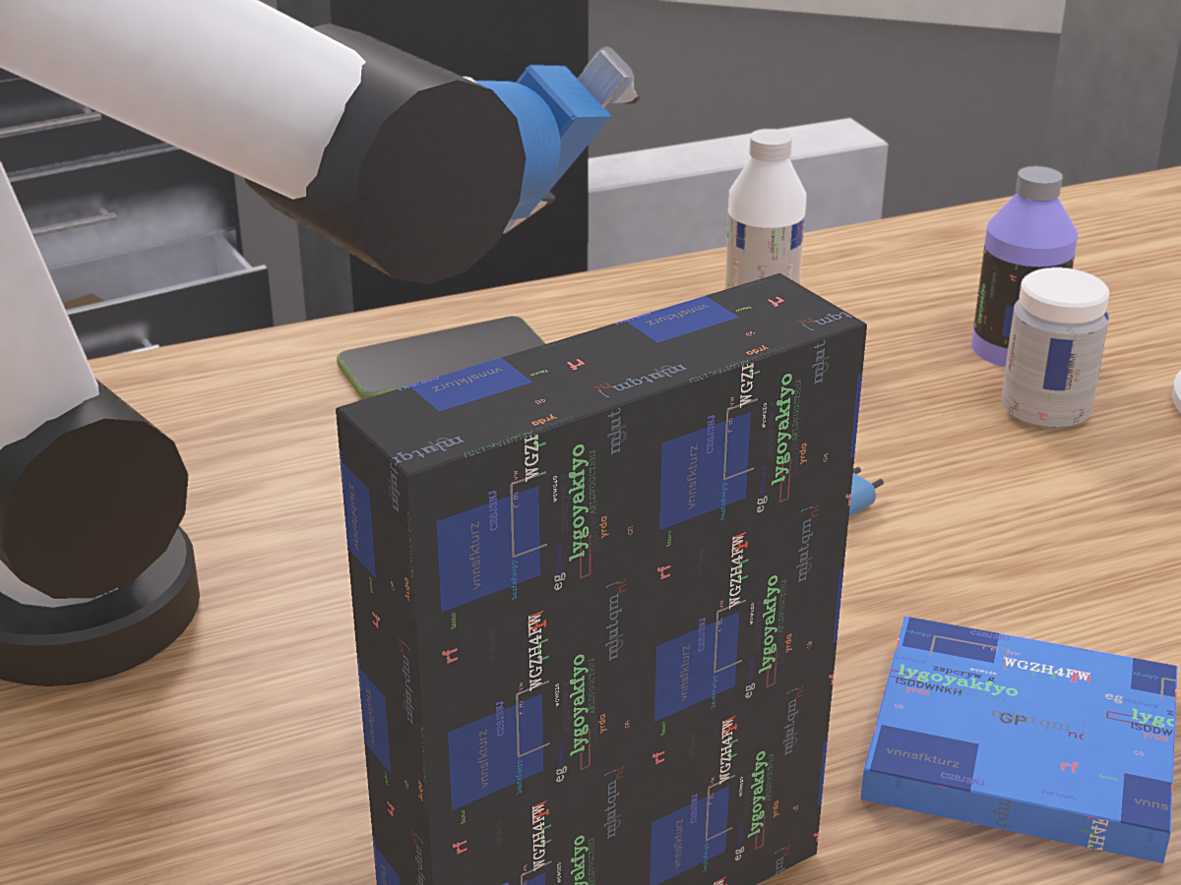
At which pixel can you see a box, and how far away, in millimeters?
(607,597), 673 millimeters

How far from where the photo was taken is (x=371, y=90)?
0.847 meters

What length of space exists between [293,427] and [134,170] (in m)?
1.378

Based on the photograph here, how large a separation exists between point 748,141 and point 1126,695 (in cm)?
199.8

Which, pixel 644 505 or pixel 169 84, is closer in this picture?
pixel 644 505

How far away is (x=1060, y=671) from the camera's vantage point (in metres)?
0.922

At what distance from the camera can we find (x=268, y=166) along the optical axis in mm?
851

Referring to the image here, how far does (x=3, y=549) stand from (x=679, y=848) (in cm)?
37.6

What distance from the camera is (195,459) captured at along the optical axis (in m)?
1.141

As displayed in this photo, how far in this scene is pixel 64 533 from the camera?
901 millimetres

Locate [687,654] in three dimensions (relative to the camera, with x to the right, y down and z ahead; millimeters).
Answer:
(40, 87, 715)

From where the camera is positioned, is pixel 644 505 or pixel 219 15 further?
pixel 219 15

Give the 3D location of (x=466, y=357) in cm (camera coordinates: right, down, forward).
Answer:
(-8.9, -6.1, 124.4)

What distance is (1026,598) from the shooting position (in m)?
1.013

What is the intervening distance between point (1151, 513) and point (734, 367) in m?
0.530

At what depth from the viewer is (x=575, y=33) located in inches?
88.02

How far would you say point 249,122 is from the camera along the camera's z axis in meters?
0.828

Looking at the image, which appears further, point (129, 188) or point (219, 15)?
point (129, 188)
